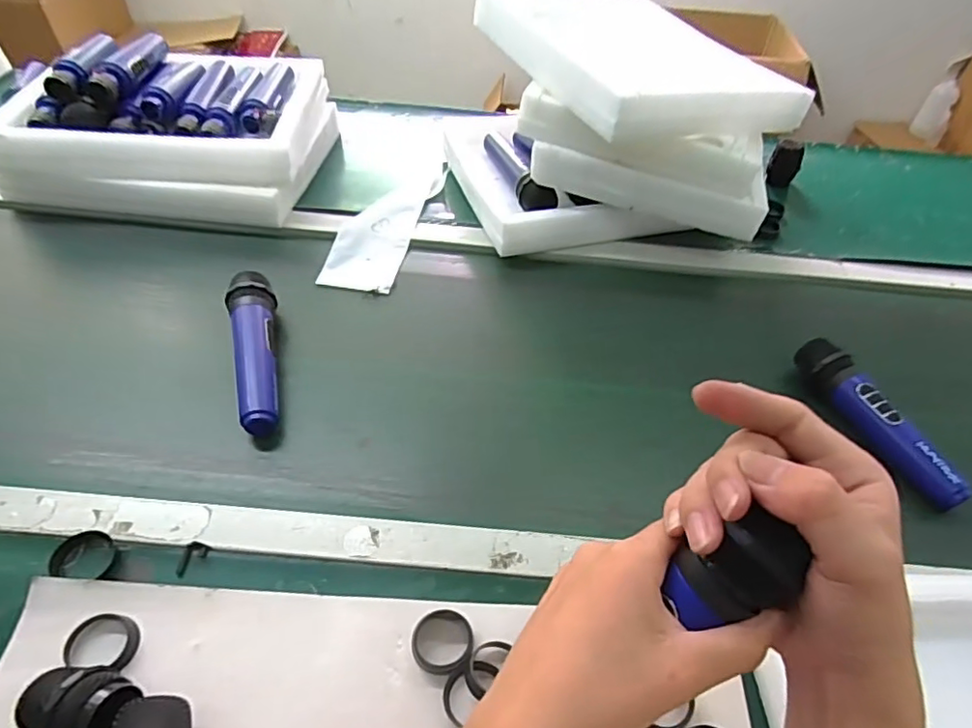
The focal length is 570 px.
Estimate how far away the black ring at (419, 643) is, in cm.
40.8
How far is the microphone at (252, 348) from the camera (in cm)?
56.7
